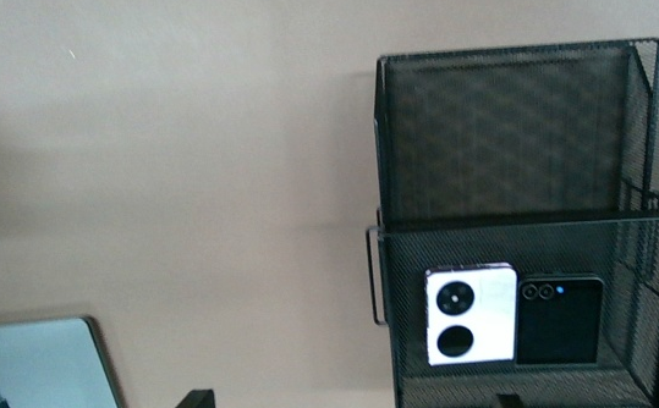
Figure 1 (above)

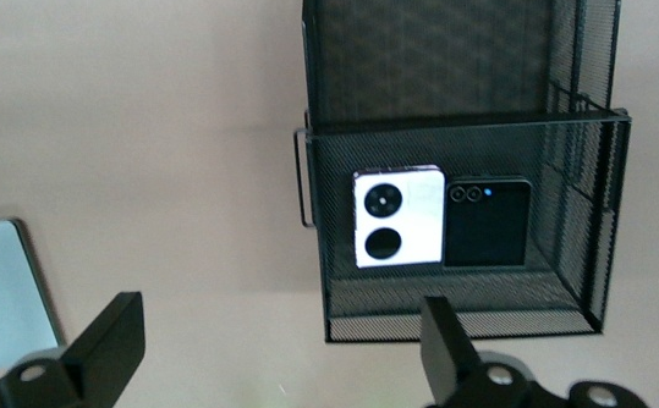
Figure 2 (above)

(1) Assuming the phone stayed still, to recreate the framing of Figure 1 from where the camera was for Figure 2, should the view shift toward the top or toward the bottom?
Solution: Toward the top
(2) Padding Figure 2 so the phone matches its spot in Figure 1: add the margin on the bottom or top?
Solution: Top
